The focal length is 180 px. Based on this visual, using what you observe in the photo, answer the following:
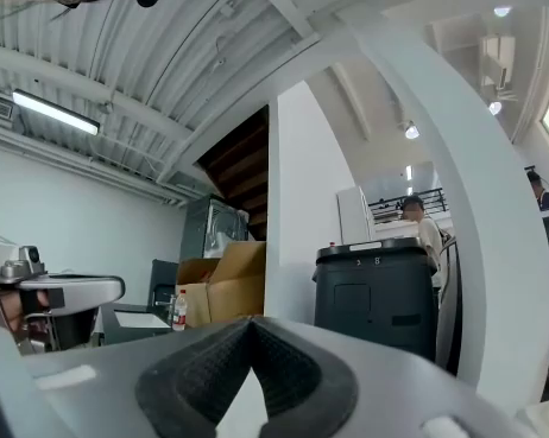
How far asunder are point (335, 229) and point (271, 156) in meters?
1.01

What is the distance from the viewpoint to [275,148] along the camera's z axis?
4.040 feet

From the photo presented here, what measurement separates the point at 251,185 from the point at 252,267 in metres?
1.54

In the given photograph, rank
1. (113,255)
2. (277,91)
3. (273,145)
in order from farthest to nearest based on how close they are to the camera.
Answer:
(113,255) > (277,91) > (273,145)

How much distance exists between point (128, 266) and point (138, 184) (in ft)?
4.54

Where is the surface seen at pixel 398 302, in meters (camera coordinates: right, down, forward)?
(0.511, 0.327, 0.624)

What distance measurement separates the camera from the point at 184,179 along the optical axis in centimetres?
277.5

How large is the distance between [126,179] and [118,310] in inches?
90.29

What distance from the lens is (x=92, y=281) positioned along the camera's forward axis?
0.371 feet

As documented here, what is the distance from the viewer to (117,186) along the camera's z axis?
2.39 m

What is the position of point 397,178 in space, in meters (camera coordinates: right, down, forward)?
(4.187, -1.379, 5.555)

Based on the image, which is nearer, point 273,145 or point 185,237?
point 273,145

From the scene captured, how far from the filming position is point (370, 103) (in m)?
4.80

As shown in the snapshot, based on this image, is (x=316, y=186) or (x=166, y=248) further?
(x=166, y=248)

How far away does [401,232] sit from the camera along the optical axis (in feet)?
15.90

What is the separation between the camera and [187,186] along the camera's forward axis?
282.1 centimetres

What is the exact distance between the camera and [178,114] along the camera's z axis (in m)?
1.76

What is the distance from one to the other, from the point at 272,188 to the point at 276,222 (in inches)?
9.46

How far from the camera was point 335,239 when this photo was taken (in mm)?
1742

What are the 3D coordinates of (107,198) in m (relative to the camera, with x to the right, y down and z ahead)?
(-2.756, -0.374, 2.247)

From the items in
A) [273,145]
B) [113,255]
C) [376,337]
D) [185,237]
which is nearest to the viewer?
[376,337]

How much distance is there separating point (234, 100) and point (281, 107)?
438mm

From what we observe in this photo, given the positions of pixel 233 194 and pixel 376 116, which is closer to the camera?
pixel 233 194
